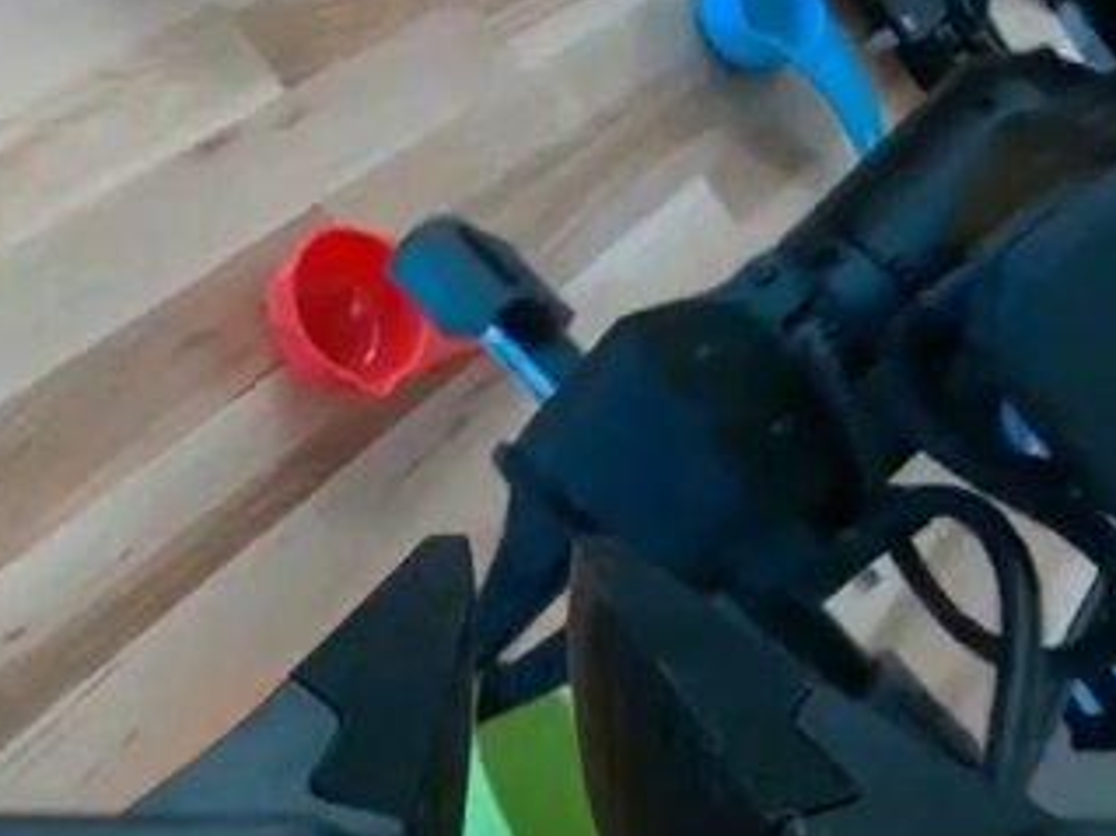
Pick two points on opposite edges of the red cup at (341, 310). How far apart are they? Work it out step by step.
Actual size ~ 6.3 cm
Edge pixels: (294, 246), (398, 387)
Size in pixels = sqrt((398 - 294)**2 + (387 - 246)**2) = 175 px
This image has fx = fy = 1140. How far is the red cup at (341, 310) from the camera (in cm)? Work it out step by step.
Distance from the camera = focal length * actual size / size in pixels = 1140 * 6.3 / 175 = 41.0 cm
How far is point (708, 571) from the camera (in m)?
0.22
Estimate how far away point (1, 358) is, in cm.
37.8
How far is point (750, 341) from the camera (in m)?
0.23
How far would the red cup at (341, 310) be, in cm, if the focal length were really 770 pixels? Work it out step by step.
Distance from the camera = focal length * actual size / size in pixels = 770 * 6.3 / 175 = 27.7 cm
